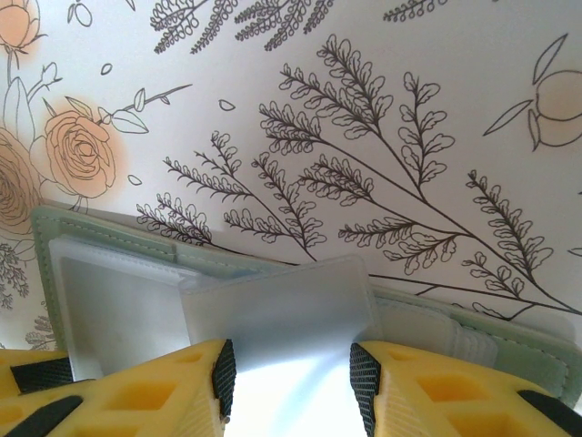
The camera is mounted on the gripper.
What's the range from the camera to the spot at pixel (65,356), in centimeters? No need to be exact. 13 centimeters
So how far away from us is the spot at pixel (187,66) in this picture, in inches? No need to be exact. 3 inches
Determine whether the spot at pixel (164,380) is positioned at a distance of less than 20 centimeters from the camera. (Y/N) Y
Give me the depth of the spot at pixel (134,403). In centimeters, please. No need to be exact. 7 centimeters
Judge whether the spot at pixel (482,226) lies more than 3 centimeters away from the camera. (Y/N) Y
